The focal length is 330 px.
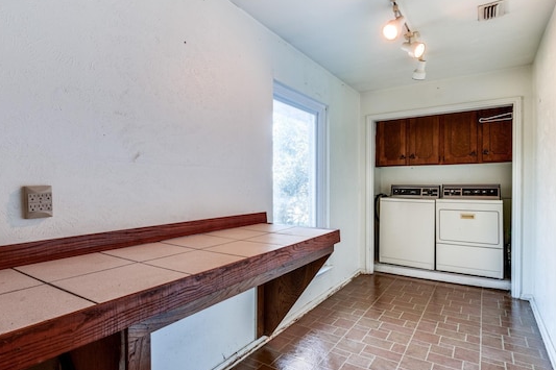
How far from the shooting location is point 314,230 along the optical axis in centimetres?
203

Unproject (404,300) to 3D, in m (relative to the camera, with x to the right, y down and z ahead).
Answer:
(1.32, 1.21, 3.40)

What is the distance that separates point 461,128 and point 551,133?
1852 mm

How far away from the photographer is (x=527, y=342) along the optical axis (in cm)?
249

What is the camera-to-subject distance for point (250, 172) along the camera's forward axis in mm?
2375

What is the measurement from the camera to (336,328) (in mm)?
2730

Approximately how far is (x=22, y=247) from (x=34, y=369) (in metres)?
0.48

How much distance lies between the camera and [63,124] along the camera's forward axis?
135cm

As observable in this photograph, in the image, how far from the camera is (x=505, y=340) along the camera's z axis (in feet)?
8.27

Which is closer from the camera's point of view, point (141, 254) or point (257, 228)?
point (141, 254)

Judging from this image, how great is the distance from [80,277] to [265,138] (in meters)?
1.71

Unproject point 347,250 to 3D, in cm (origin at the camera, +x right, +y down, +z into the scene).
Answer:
(86, 81, 400)

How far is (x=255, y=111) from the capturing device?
2.42 m

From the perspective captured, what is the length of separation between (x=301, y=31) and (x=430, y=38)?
3.61ft

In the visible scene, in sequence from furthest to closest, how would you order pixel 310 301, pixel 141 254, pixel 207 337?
pixel 310 301 → pixel 207 337 → pixel 141 254

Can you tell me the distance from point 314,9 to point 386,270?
11.4 ft

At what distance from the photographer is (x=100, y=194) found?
1.48 metres

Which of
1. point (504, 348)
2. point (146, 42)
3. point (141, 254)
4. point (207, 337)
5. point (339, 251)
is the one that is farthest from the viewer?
point (339, 251)

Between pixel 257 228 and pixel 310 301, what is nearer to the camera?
pixel 257 228

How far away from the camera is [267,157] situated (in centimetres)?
254

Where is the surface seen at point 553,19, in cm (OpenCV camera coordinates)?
(197, -119, 236)

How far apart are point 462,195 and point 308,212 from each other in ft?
7.68

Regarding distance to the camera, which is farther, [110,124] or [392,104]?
[392,104]
